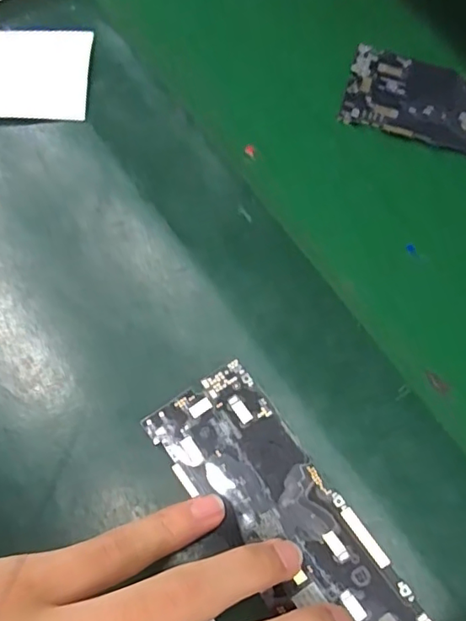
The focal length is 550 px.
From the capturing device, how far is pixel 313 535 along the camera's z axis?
0.621 feet

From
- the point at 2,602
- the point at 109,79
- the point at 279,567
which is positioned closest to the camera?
the point at 2,602

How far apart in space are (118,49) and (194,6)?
70 millimetres

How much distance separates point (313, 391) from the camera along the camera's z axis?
0.213 meters

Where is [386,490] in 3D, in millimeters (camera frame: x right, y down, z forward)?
(57, 68, 198)

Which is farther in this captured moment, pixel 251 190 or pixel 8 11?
pixel 8 11

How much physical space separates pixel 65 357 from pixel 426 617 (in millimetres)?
167

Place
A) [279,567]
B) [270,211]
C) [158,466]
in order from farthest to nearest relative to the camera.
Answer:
[270,211] > [158,466] > [279,567]

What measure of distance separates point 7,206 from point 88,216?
1.39 inches

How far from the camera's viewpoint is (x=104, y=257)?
0.786 feet

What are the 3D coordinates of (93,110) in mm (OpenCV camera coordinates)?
(-62, -85, 264)

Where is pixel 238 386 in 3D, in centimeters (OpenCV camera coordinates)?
(0.2, 3.0, 21.1)

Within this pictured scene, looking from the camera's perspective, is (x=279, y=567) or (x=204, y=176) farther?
(x=204, y=176)

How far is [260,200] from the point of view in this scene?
24.9cm

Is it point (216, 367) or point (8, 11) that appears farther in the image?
point (8, 11)

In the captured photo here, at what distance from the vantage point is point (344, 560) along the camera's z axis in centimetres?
18.6

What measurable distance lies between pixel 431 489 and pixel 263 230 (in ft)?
0.407

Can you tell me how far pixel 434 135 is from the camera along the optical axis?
0.277m

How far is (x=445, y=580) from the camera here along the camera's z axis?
18.4cm

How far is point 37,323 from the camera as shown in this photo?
22.7 cm

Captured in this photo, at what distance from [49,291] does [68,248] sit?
2.1 cm

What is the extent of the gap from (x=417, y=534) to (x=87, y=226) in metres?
0.183

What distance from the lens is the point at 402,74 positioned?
28.8 cm
